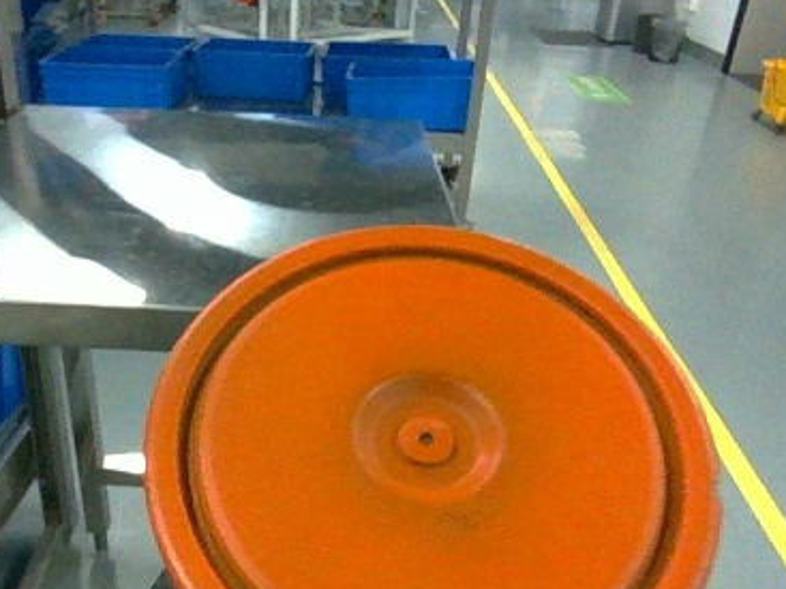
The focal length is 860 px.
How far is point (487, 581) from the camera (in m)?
0.063
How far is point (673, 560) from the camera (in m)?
0.063
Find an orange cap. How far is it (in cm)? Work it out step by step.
Pixel: (435, 467)
Opposite edges: (149, 473), (712, 448)
Span in pixels = √((712 − 149)² + (473 − 448)²) = 564 px
Physical span ≈ 4.4 cm
Depth = focal length × physical span / span in pixels = 860 × 4.4 / 564 = 6.7 cm
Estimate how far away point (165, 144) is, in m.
1.027
